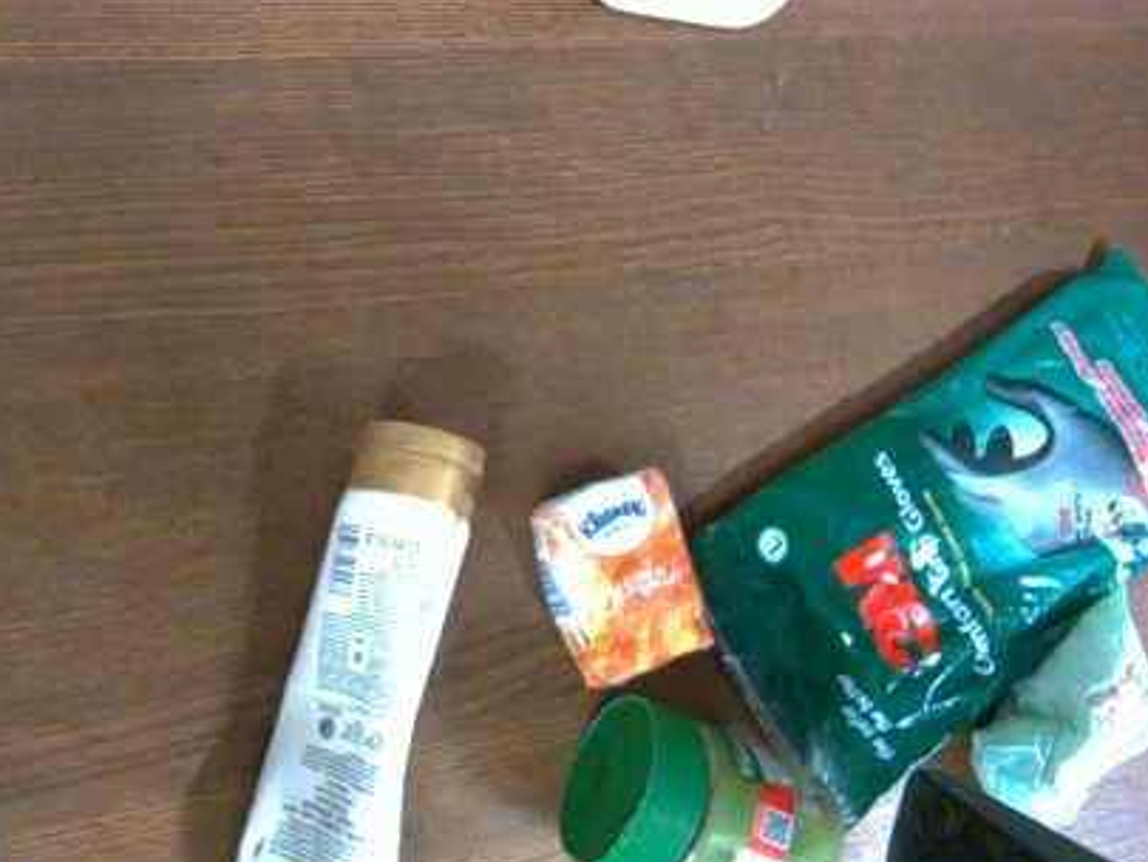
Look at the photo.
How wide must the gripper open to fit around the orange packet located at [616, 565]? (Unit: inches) 2.3 inches
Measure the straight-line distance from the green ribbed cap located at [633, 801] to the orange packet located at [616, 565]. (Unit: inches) 3.4 inches
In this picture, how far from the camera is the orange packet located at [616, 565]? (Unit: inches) 13.9 inches
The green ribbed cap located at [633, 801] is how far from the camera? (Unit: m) 0.316 metres
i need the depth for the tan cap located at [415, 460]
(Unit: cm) 32.2 centimetres
